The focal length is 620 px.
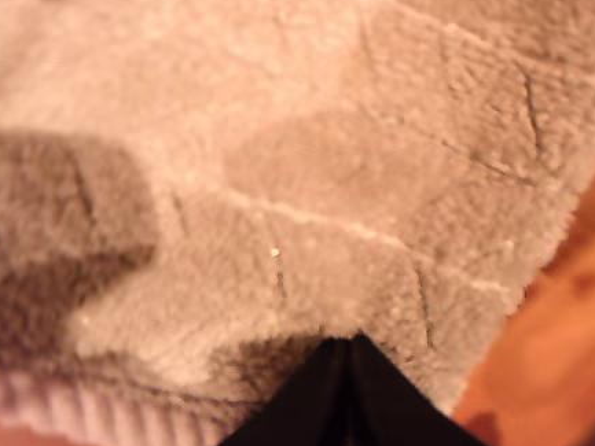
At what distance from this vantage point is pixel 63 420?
0.116 meters

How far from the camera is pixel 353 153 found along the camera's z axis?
0.378ft

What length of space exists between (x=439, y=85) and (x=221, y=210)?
0.046m

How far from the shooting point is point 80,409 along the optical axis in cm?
11.5

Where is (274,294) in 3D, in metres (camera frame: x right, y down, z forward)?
(-0.004, 0.013, 0.117)

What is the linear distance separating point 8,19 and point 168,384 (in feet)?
0.221

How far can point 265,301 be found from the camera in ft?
0.385

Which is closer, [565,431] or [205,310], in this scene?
[205,310]

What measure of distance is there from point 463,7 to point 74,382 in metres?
0.097

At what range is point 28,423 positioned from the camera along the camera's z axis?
0.115 meters

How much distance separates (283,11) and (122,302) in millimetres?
58

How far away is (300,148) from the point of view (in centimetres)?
11.3

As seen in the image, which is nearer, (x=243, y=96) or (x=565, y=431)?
(x=243, y=96)

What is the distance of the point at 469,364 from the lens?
0.417 ft

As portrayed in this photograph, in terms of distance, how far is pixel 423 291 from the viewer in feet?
0.396

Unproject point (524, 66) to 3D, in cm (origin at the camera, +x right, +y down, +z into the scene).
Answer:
(4.3, -3.0, 11.5)

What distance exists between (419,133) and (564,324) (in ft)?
0.206

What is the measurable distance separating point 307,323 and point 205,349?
2.0 cm

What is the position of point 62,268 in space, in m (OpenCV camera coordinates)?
(-0.040, 0.008, 0.110)

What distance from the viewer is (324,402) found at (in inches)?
3.93
